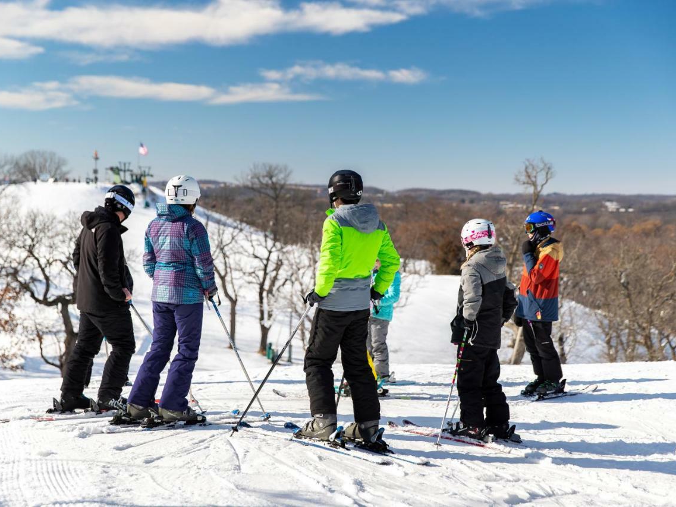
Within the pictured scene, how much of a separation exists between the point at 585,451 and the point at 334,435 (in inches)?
99.9

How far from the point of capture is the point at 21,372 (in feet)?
92.7

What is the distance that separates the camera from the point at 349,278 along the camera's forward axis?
451 cm

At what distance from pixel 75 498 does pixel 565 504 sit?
3.38m

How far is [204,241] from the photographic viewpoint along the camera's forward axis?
4941 millimetres

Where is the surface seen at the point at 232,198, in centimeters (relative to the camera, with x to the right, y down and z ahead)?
(-1314, -679, 6417)

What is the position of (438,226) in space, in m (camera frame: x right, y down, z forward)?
(11.53, -3.14, 59.48)

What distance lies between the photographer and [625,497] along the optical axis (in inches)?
155

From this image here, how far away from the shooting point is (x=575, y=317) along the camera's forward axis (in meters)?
32.7

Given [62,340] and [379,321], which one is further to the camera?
[62,340]

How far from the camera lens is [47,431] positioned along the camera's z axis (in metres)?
4.81

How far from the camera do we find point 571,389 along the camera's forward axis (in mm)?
7631

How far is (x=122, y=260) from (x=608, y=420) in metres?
5.87

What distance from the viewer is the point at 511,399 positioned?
711 centimetres

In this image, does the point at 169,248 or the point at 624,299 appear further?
the point at 624,299

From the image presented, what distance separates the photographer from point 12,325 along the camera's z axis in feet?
86.5

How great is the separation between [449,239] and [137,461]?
2115 inches

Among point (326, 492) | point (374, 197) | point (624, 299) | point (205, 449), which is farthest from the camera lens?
point (374, 197)

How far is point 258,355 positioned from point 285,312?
3.35m

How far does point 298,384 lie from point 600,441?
4240mm

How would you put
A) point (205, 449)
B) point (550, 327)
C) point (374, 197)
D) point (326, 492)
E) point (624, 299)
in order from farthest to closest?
point (374, 197)
point (624, 299)
point (550, 327)
point (205, 449)
point (326, 492)

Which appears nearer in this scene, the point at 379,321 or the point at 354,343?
the point at 354,343

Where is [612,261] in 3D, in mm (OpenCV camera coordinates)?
(17763, 539, 33583)
